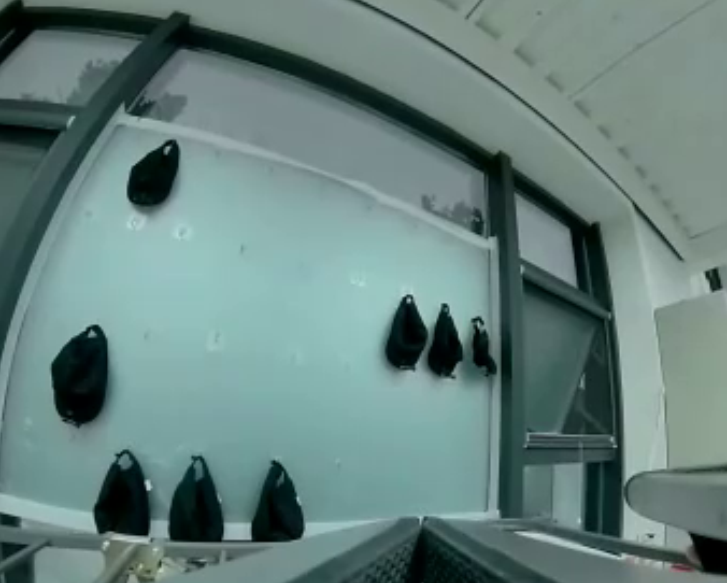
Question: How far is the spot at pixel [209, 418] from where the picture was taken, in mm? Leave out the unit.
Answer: 820

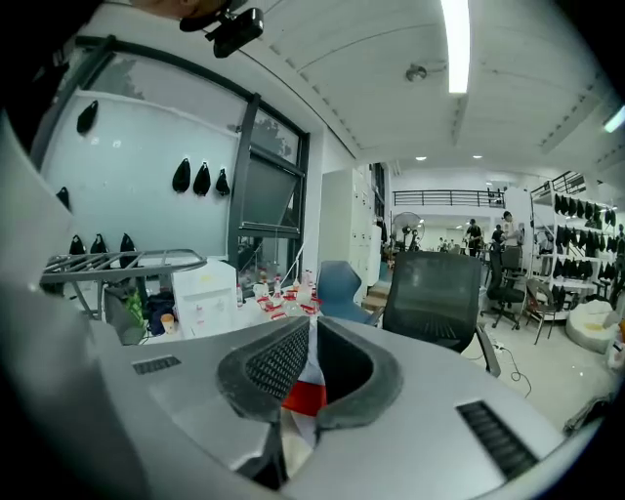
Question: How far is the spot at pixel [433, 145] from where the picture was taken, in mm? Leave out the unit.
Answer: 1828

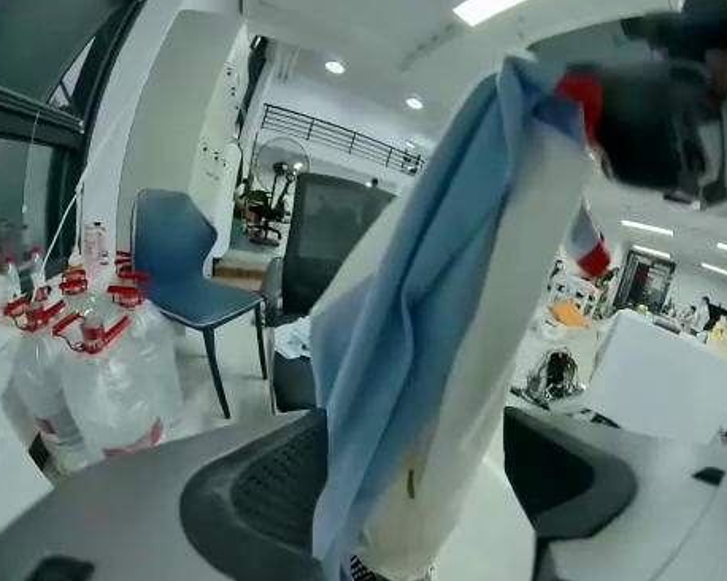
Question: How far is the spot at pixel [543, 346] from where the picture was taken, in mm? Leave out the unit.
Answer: 2029

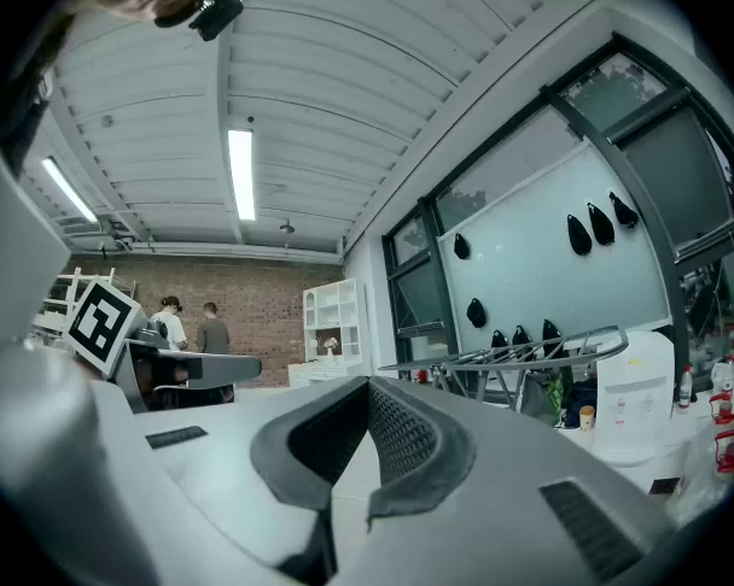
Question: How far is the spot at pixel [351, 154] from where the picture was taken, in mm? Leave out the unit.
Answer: 1664

